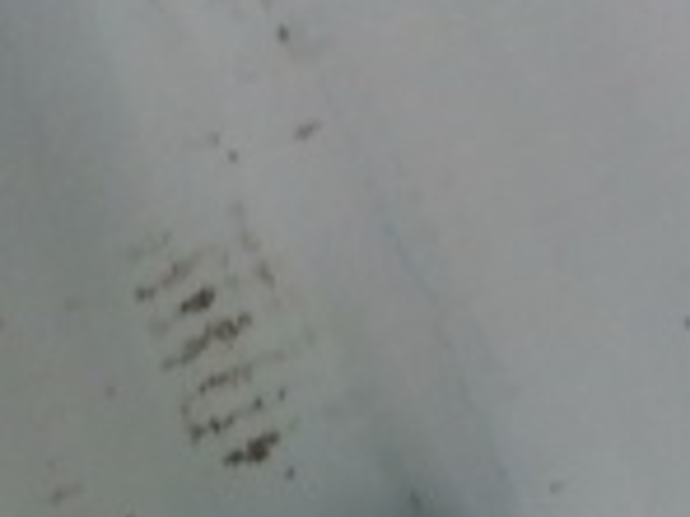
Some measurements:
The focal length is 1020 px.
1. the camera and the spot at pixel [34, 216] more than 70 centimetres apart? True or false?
False
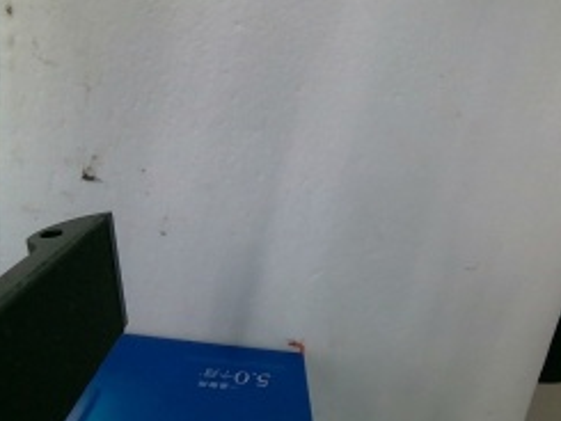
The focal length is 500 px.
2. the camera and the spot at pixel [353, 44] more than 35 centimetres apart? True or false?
False
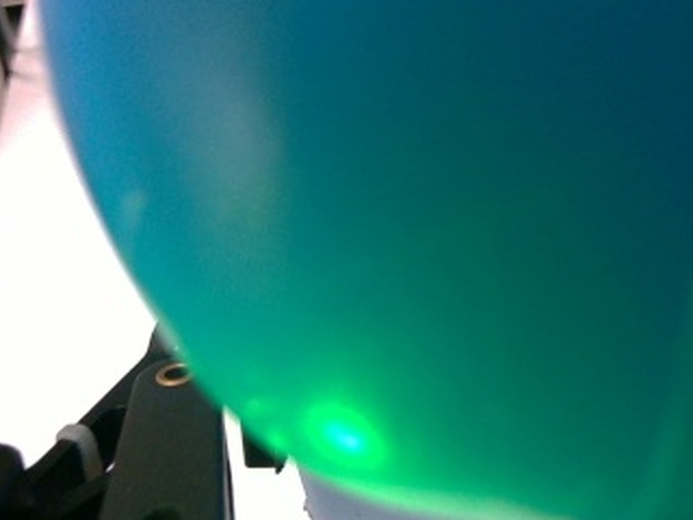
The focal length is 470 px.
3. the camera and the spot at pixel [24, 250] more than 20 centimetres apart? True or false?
True
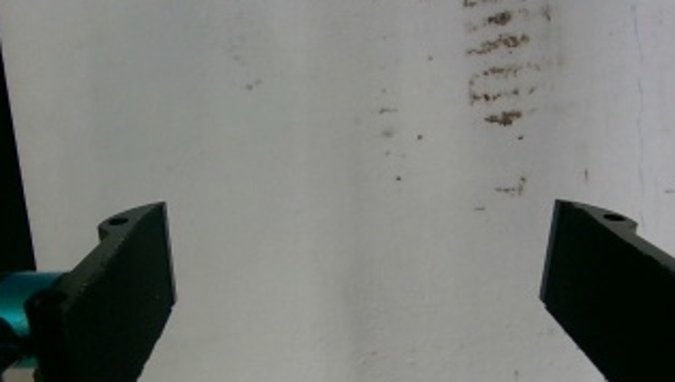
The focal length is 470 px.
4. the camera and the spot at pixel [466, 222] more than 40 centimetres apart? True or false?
False
